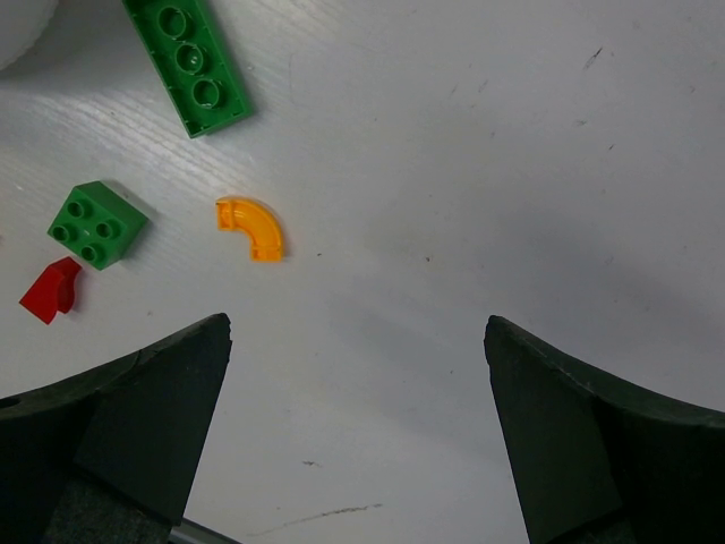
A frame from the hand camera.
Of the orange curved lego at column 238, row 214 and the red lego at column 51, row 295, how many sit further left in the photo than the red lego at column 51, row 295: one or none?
None.

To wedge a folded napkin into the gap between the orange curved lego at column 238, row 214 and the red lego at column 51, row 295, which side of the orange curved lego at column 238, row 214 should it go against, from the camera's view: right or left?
Left.

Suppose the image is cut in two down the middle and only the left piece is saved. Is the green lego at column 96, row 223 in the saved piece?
Yes.

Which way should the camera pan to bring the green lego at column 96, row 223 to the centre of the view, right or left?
Left.

